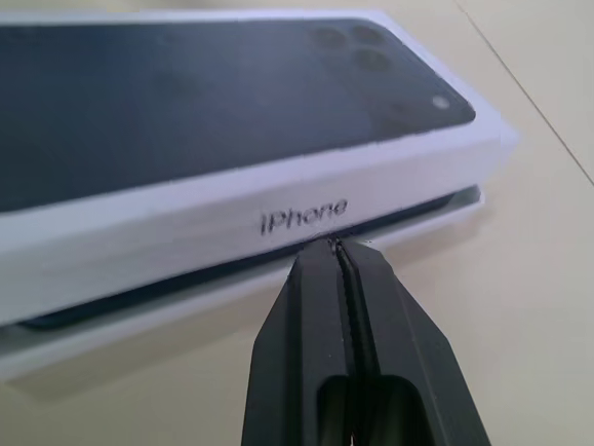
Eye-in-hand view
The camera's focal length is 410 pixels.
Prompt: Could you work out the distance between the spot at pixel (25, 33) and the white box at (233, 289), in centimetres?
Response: 9.4 centimetres.

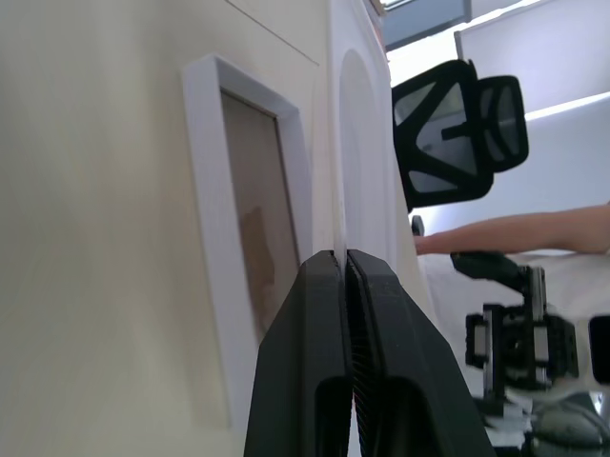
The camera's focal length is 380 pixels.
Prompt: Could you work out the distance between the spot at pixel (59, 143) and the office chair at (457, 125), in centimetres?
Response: 132.2 centimetres.

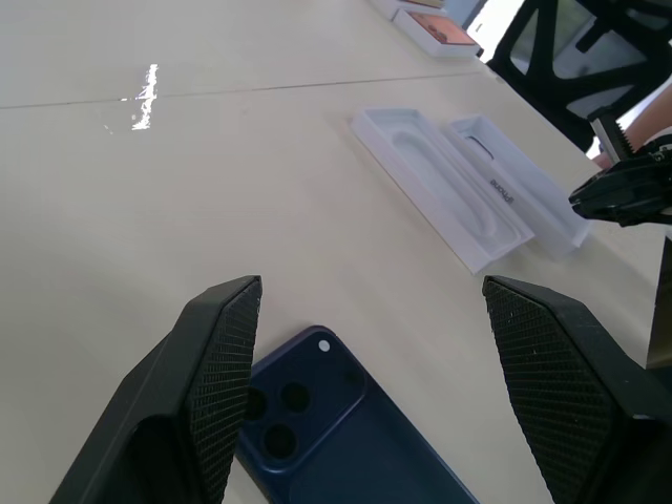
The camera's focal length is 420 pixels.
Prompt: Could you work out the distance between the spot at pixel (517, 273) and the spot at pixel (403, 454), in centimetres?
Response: 21.9 centimetres.

